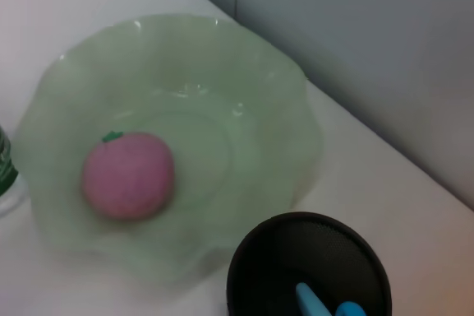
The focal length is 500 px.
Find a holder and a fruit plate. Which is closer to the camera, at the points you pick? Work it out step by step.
Holder: at (310, 266), depth ≈ 28.7 cm
Fruit plate: at (268, 101), depth ≈ 40.2 cm
Comparison: 28.7 < 40.2
Closer to the camera: holder
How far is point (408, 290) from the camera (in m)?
0.35
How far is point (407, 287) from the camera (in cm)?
35.6
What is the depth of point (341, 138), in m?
0.42
